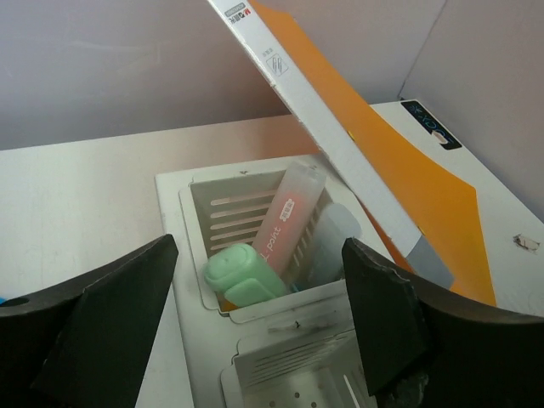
> Tell me which of the spot at x=354, y=259 and the spot at x=154, y=204 is more distant from the lens.
the spot at x=154, y=204
> How far does the spot at x=146, y=290 lie from the point of view of this shot? (Unit: millimetres) A rough figure will do.
about 119 millimetres
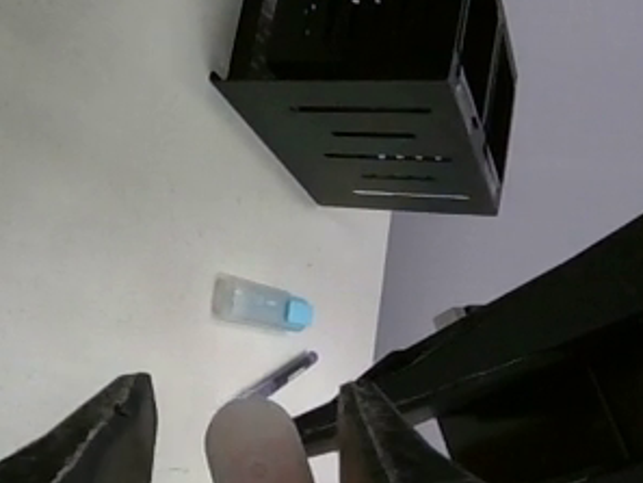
> Tell me which of the spot at x=490, y=256 and the spot at x=412, y=204 is more distant from the lens.
the spot at x=490, y=256
> How far does the spot at x=87, y=295 lie from the point of view of this shot? (Unit: millimetres) A rough figure will do.
about 369 millimetres
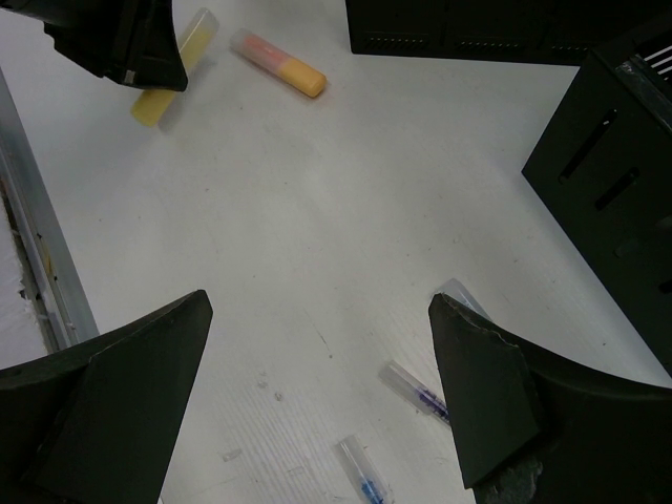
> Tell me which of the spot at x=438, y=331 and the spot at x=441, y=484 is more distant from the lens.
the spot at x=441, y=484
> How far does the spot at x=117, y=120 lie from the point of view of this shot? (Unit: millimetres) A rough figure will do.
about 408 millimetres
